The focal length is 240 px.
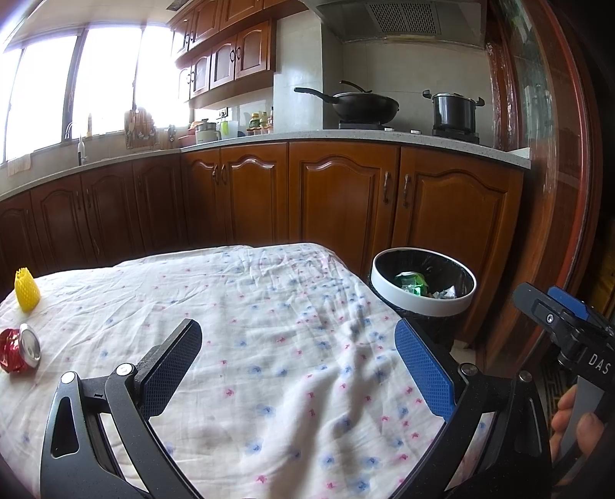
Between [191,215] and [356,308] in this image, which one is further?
[191,215]

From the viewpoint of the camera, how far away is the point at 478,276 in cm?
65.3

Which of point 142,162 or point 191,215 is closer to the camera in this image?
point 142,162

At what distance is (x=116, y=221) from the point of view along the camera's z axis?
113.4 cm

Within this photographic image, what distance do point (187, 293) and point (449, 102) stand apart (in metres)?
1.10

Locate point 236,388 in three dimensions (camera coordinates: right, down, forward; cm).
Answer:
(-5.8, 13.5, 20.3)

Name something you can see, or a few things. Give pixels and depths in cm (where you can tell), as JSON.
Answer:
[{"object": "yellow foam net", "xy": [25, 290]}, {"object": "green wrapper", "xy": [413, 279], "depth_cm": 37.1}, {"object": "wok", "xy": [361, 103], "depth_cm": 83.9}, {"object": "white flowered cloth", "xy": [246, 307], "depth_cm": 33.0}, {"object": "crushed red can", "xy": [18, 349]}]

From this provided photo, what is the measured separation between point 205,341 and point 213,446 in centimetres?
13.9

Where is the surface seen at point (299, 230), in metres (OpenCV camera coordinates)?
(0.018, -0.096, 1.034)

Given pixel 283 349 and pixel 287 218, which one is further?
pixel 287 218

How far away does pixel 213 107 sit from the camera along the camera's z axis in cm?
184.7

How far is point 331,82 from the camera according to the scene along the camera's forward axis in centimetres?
105.8

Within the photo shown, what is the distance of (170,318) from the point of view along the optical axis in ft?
0.96

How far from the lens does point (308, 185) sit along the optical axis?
3.058 feet

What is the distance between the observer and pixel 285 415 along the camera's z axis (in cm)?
17.5

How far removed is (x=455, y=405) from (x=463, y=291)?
42.0 cm

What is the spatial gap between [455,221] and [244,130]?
1.46 m

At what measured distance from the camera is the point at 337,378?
0.692ft
